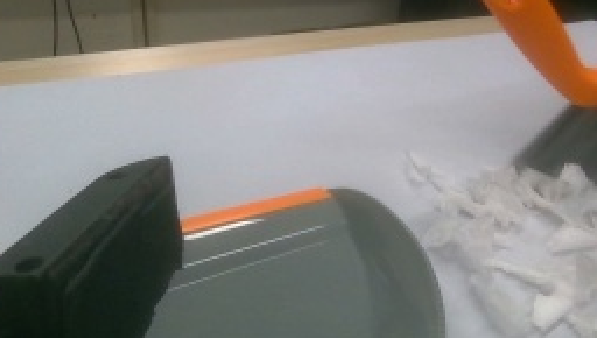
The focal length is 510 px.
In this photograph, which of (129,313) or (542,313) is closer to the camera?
(129,313)

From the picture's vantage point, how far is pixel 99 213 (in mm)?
75

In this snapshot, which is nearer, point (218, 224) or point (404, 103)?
point (218, 224)

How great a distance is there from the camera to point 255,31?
1659 millimetres

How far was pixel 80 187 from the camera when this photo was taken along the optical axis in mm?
276

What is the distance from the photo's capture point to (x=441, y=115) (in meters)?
0.370

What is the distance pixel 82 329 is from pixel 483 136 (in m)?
0.327

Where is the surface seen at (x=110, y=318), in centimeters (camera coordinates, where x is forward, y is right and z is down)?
(7.3, -2.5, 2.0)

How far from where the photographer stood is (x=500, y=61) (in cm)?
47.6

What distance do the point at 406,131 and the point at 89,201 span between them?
289 mm

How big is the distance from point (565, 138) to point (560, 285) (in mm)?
160

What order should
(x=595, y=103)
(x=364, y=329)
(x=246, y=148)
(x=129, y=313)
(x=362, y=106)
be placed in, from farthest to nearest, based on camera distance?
(x=362, y=106) > (x=246, y=148) > (x=595, y=103) > (x=364, y=329) > (x=129, y=313)

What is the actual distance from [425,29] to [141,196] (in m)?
0.569

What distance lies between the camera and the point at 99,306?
7.0cm

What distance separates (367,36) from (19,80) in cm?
33.8

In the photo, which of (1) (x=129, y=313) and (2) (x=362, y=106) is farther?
(2) (x=362, y=106)

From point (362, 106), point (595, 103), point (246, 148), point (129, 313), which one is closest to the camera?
point (129, 313)

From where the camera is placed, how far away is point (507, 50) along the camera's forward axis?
0.504 metres

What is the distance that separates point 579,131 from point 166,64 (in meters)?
0.348

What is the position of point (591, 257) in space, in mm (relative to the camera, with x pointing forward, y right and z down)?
(248, 151, 46)

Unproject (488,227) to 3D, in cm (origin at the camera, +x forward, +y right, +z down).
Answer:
(26.5, 10.2, 3.1)

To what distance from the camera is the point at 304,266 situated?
232mm

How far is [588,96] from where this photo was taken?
0.847ft
